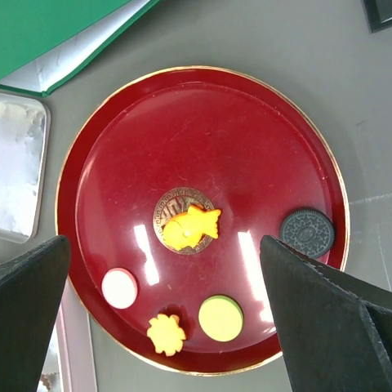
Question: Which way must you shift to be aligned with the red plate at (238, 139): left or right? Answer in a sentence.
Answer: Compared with the jaws, the red plate at (238, 139) is off to the right.

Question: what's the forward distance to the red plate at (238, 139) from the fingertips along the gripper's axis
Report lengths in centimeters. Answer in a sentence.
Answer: The axial distance from the jaws to the red plate at (238, 139) is 16.2 cm.

